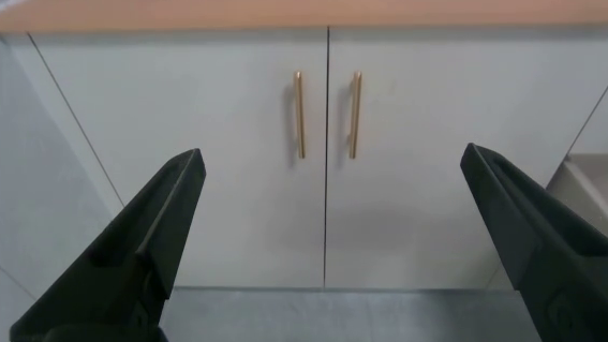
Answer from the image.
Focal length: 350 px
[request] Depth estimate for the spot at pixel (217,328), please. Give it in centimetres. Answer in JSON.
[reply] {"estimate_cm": 97.8}
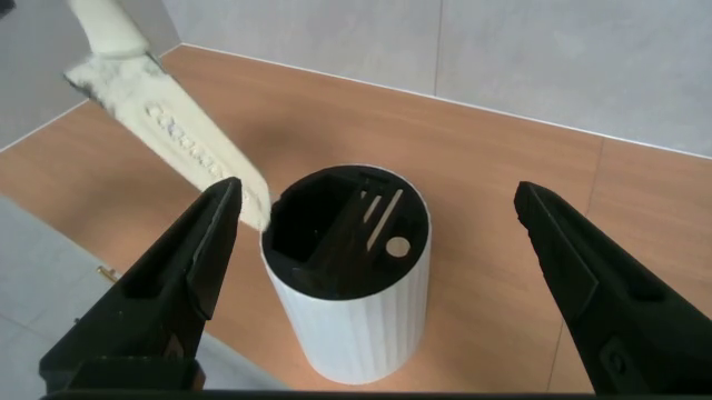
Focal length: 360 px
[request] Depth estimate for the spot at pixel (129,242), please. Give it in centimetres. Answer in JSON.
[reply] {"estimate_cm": 61.3}
